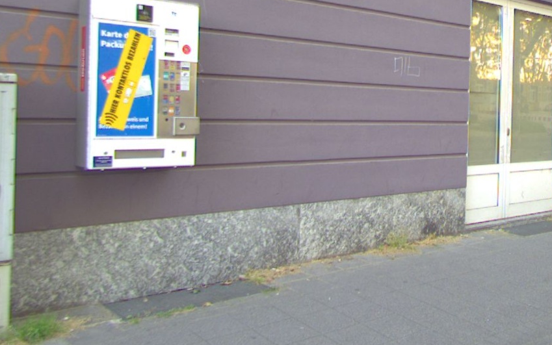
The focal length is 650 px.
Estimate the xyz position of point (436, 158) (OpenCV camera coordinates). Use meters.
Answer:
(1.53, -0.12, 6.03)

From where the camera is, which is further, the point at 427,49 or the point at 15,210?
the point at 427,49

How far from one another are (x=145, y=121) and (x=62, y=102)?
0.50 m

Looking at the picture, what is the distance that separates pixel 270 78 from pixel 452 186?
231 cm

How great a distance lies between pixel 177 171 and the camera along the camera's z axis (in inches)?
183

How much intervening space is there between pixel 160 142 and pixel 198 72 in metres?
0.64

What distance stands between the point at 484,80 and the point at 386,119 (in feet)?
5.27

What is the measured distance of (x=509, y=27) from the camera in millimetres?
6688

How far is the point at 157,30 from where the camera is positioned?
421 cm

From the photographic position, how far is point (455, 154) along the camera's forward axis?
6230 millimetres

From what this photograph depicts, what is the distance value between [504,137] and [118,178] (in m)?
4.27

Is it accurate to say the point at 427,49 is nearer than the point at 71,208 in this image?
No

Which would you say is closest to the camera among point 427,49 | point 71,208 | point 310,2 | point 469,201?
point 71,208

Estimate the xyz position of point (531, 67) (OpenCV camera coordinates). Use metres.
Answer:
(2.97, -1.16, 7.10)

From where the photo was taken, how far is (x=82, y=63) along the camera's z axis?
4.21 meters

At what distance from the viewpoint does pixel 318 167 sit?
5297 millimetres

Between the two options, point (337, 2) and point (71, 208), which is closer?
point (71, 208)

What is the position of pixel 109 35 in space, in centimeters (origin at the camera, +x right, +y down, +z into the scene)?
(-97, -79, 404)

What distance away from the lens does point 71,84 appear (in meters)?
4.23

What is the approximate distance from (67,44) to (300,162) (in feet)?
6.26

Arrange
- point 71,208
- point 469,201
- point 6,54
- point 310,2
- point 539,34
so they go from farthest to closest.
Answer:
point 539,34
point 469,201
point 310,2
point 71,208
point 6,54

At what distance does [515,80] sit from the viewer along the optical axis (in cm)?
687

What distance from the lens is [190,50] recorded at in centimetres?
433
